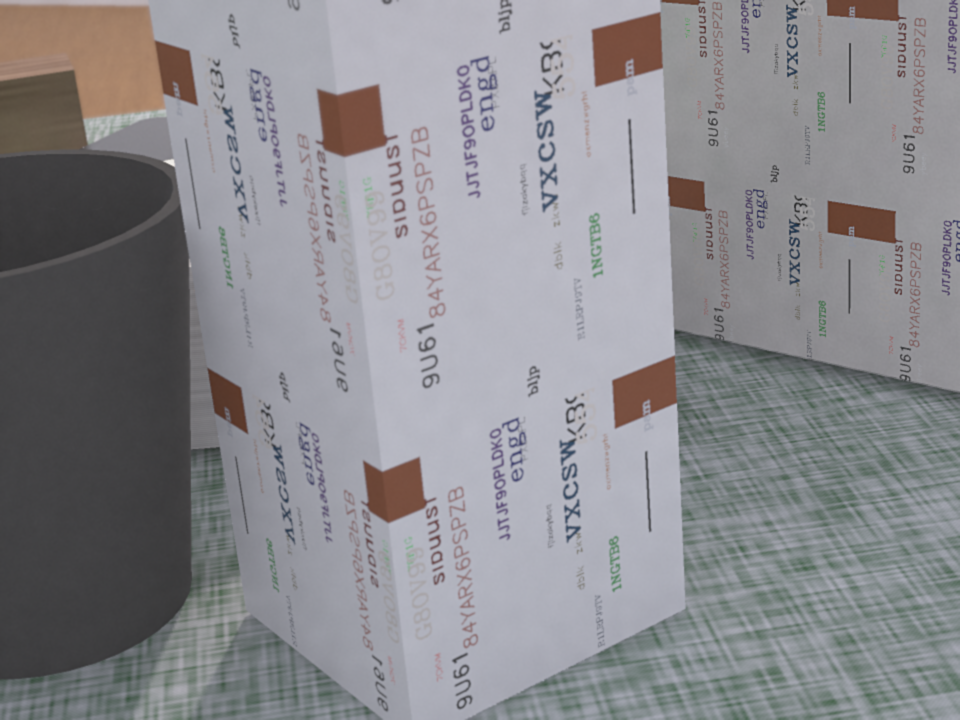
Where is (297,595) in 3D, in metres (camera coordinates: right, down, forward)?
(-0.035, 0.046, 0.332)

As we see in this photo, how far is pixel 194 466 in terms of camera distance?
0.422 m

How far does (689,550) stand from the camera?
365mm

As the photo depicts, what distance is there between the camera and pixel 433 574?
30.0 cm

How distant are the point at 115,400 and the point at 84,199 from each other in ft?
0.216

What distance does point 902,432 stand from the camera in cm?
40.7

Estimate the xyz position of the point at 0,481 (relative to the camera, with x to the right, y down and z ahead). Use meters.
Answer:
(-0.089, 0.023, 0.316)

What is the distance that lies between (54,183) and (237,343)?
0.255 feet

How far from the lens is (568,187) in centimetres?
29.3

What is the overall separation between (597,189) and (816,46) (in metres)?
0.135

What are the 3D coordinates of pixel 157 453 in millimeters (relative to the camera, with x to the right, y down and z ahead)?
(-64, 18, 336)

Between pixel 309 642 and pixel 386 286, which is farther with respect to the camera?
pixel 309 642

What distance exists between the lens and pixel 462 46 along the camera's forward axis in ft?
0.892

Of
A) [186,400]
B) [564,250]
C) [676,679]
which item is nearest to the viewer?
[564,250]

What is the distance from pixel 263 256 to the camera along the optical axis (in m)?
0.299

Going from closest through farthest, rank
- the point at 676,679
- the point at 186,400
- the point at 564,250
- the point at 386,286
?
the point at 386,286
the point at 564,250
the point at 676,679
the point at 186,400

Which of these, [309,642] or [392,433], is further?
[309,642]

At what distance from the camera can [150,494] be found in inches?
13.29

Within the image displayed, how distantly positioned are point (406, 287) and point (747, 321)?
192 millimetres

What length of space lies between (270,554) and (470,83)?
11.1 cm

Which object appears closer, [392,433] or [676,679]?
[392,433]

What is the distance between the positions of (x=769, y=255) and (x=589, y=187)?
15.4 centimetres

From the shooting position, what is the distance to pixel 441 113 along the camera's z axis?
0.273 meters
